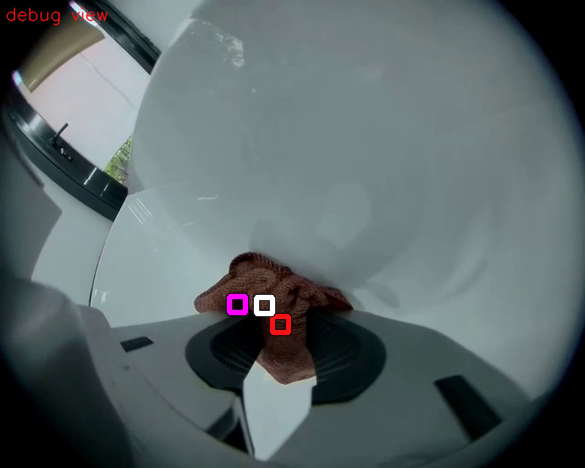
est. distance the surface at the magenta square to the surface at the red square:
3.6 cm
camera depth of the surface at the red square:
7.9 cm
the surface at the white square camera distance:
8.0 cm
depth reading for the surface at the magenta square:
9.3 cm
